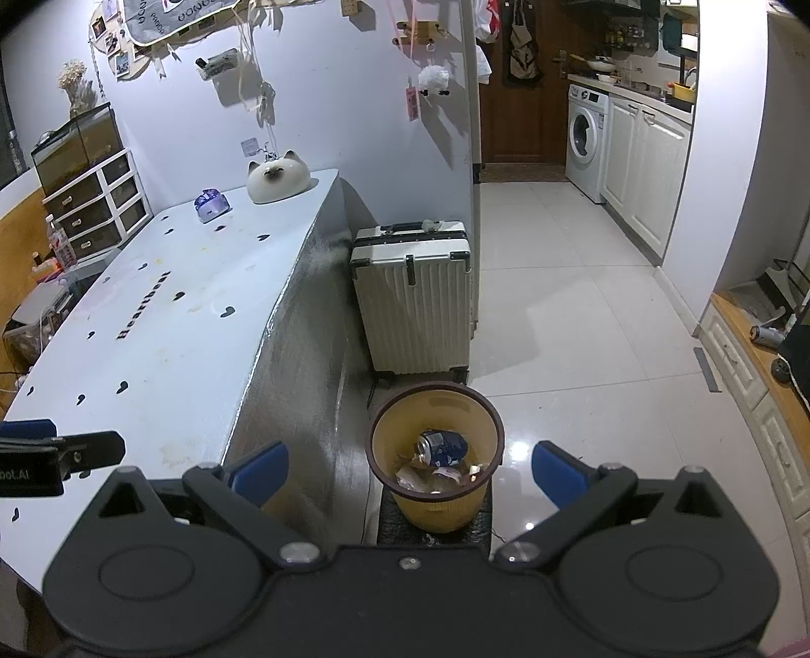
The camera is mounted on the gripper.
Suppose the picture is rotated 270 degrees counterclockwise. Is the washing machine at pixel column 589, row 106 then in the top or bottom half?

Bottom

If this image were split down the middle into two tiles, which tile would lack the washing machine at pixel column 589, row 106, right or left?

Left

